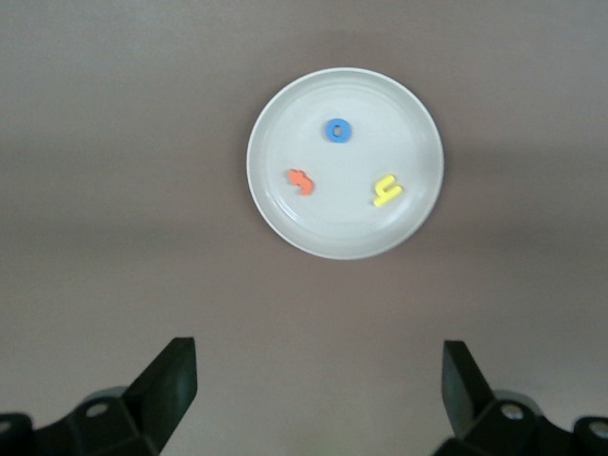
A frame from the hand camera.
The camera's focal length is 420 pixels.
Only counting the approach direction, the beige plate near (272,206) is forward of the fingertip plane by 28.7 cm.
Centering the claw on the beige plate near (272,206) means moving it 6.9 cm to the left and 1.6 cm up.
